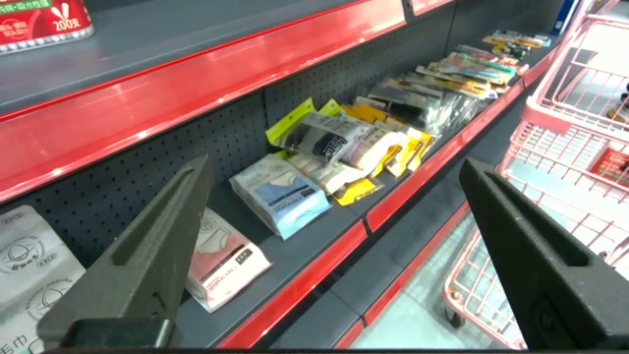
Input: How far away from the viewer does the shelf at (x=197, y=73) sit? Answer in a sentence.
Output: The estimated depth of the shelf at (x=197, y=73) from the camera is 23.6 cm.
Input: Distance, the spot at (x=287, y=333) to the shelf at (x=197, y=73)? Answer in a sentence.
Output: The actual distance between the spot at (x=287, y=333) and the shelf at (x=197, y=73) is close to 78.5 cm.
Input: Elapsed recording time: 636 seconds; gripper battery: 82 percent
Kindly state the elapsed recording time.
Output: The elapsed recording time is 636 seconds.
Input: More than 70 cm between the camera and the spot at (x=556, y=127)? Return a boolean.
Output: false
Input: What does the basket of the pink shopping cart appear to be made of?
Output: Coated metal wire.
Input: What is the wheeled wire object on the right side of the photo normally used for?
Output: It is normally used for carrying goods while shopping.
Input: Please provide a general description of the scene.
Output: The photo shows dark store shelving with red front edges, holding a variety of packaged goods. A pink wire shopping cart stands on the pale floor to the right. Two dark gripper fingers extend into the foreground.
